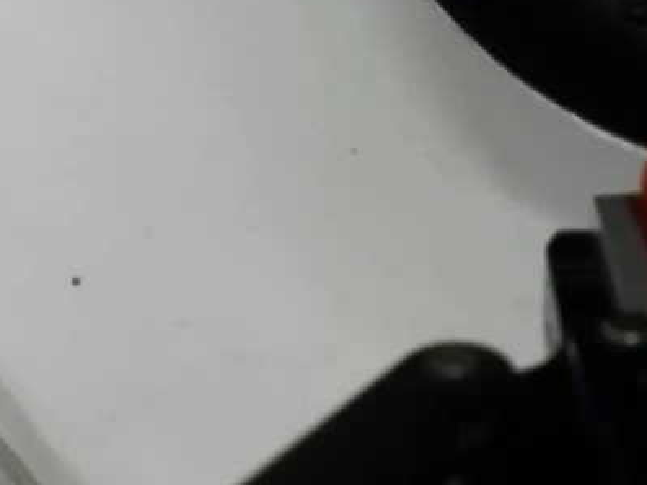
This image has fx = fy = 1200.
> how far away is the spot at pixel column 310, row 404 from the camera in this shot
432 mm
> Of the two, the spot at pixel column 258, row 157 and the spot at pixel column 624, row 257, which one is farther back?
the spot at pixel column 258, row 157
> Report the depth value at the spot at pixel column 545, row 49.
330 mm
> What's the camera's distance to the spot at pixel column 163, row 270?
438 mm
> Camera distance of the spot at pixel column 440, row 391?
116 mm
> What's the camera's distance to the spot at pixel column 224, row 259?
431 mm
